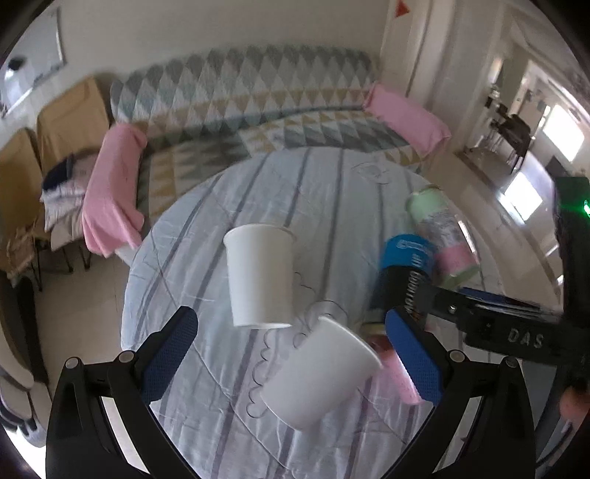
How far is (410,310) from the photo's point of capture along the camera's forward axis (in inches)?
6.80

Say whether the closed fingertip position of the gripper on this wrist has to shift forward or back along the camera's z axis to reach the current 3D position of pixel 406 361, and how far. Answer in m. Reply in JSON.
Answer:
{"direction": "back", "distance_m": 0.051}

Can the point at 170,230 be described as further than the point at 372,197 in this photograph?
No

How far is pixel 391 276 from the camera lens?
0.669ft

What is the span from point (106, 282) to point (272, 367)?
121.2 cm

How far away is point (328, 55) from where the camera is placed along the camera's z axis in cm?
98.9

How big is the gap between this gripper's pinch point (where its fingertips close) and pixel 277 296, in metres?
0.06

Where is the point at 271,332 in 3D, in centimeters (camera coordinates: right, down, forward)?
(-1.8, 9.0, 21.6)

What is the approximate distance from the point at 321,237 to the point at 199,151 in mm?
902

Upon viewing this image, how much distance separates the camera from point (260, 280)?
0.19 metres

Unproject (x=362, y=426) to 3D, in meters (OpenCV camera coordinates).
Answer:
(0.072, 0.182, 0.161)

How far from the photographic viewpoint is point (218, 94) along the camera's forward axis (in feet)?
2.99

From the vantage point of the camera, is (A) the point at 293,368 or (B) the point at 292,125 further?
(B) the point at 292,125

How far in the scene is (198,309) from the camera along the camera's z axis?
0.723 feet

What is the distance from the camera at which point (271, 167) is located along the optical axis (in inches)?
13.78

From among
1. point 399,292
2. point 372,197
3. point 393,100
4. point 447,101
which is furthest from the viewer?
point 447,101

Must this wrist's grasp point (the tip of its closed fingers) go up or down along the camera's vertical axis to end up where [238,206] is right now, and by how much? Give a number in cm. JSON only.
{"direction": "up", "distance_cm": 8.4}

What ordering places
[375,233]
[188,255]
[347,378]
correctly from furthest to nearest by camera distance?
[375,233] > [188,255] > [347,378]

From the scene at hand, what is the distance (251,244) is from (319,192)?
0.17m

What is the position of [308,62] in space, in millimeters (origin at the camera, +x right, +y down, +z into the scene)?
(103, -1015, 978)

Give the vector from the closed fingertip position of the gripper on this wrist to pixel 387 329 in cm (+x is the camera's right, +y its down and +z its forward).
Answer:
(5.0, 1.0, -2.7)

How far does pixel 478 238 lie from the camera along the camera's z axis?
0.30 meters

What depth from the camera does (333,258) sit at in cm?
26.8

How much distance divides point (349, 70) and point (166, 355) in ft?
5.14

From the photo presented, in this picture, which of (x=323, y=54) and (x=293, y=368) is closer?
(x=293, y=368)

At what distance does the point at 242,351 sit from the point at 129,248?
687 millimetres

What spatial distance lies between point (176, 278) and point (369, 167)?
1.145 feet
